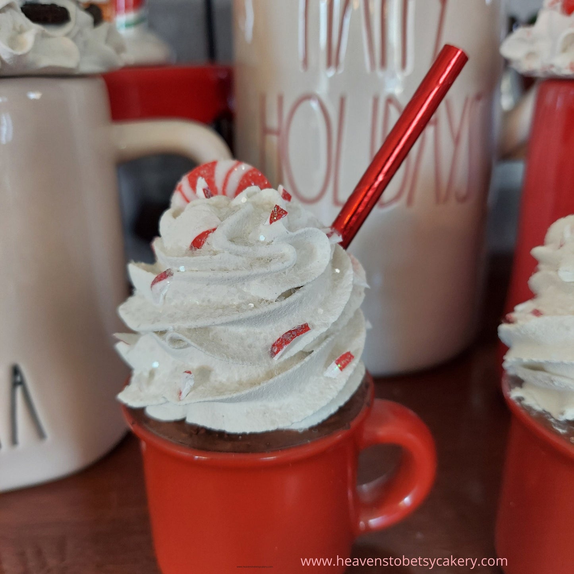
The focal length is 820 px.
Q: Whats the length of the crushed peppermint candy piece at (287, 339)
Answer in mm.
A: ~11 millimetres
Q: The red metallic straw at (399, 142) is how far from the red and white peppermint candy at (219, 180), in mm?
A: ~46 millimetres
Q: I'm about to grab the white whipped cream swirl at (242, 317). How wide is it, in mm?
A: ~60 millimetres
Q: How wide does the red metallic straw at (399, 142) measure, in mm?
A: ~6 millimetres
